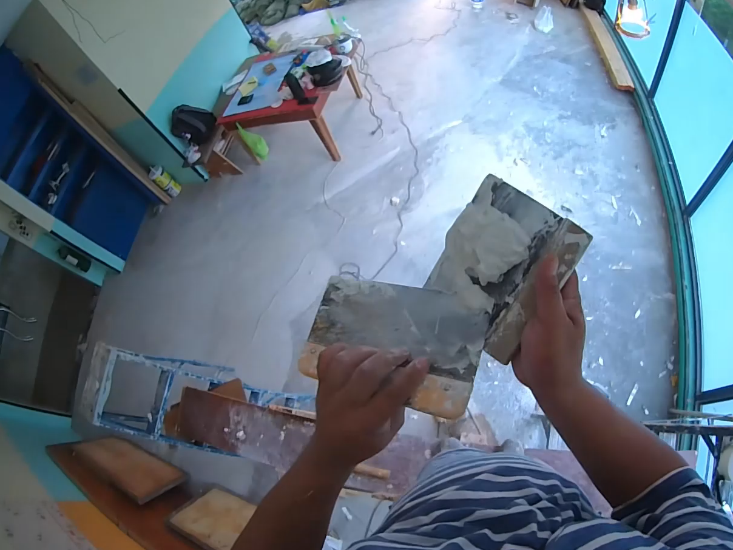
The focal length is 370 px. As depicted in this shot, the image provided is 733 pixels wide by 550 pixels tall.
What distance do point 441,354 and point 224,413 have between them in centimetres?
147.5

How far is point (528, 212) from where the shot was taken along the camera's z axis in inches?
12.42

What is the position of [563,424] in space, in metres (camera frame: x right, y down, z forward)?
(0.190, 0.144, 0.304)

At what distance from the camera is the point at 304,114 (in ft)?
8.077

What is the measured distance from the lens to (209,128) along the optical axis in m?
2.792

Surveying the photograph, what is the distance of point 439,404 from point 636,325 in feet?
7.356

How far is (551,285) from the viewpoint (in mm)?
289

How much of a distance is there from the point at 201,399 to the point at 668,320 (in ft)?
8.994

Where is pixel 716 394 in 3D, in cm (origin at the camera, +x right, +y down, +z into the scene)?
(208.6, 67.0, 139.7)

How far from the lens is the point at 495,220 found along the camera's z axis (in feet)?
1.046

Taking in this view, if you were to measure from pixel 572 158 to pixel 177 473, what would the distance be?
396.6 centimetres

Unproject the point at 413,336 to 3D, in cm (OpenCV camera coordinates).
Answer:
(4.6, 6.0, 36.1)

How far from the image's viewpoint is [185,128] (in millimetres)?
2679

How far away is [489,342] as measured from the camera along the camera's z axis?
0.340m

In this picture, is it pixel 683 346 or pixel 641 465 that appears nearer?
pixel 641 465

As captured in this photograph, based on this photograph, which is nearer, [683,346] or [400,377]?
[400,377]

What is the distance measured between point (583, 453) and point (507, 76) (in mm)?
3439

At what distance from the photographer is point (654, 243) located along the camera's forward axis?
6.563 ft

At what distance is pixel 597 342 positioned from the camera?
6.341 feet

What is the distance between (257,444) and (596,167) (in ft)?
9.411
